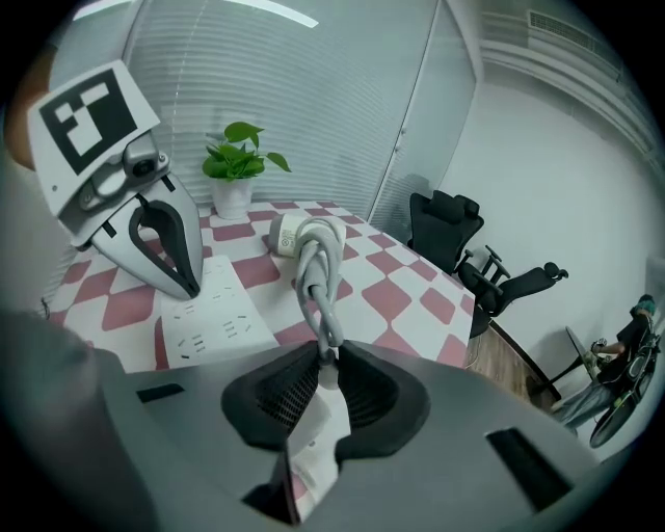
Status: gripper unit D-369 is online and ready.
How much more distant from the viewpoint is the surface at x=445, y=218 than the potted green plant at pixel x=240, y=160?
About 72.0 centimeters.

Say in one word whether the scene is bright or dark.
Bright

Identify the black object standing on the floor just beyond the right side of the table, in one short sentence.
It is a black office chair with a headrest.

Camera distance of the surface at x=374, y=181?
About 79.8 centimeters.

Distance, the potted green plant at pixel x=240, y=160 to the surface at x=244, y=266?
About 22.3 centimeters.

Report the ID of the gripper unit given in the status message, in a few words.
Gripper unit D-369

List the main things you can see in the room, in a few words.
Table, plant, bundled cable, grippers, office chair, seated person

